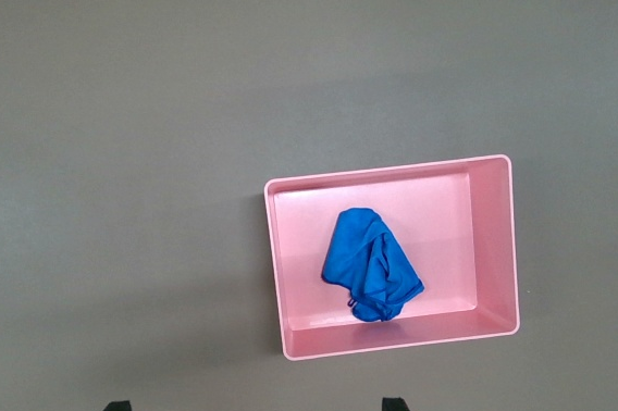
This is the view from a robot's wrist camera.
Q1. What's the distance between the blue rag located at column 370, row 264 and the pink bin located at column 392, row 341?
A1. Straight line: 0.111 metres.

